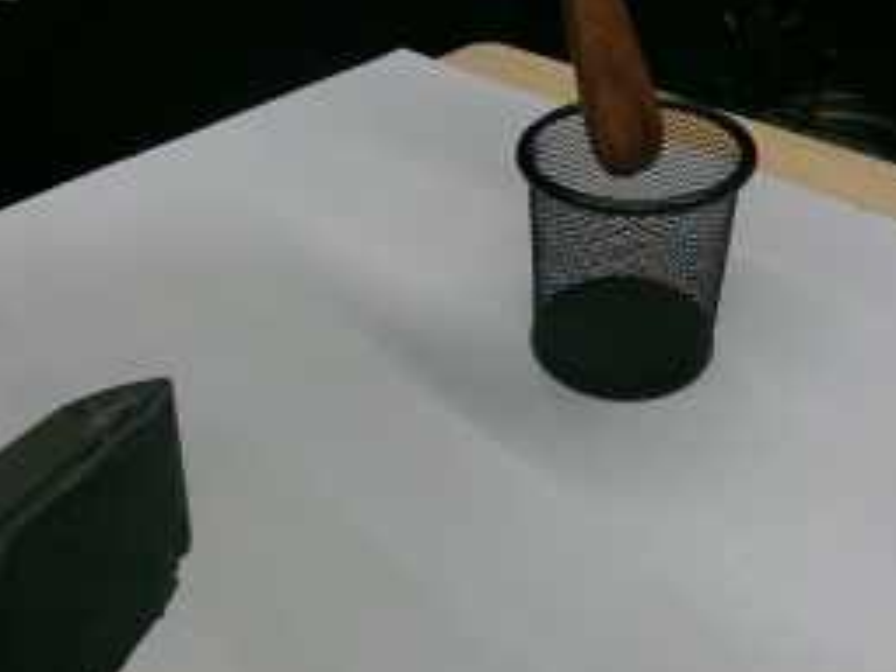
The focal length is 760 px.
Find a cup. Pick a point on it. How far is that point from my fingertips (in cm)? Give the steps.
Where the fingertips would meet: pixel (544, 400), depth ~ 11.2 cm
Cup: pixel (628, 229), depth ~ 26.5 cm
Ahead = object depth - fingertip depth = 26.5 - 11.2 = 15.3 cm
Right of the fingertips ~ 4.1 cm
Down from the fingertips ~ -5.0 cm
Distance = sqrt(ahead**2 + right**2 + down**2) = sqrt(15.3**2 + 4.1**2 + (-5.0)**2) = 16.6 cm
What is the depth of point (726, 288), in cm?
37.7
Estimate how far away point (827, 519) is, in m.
0.27
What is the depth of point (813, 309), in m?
0.36
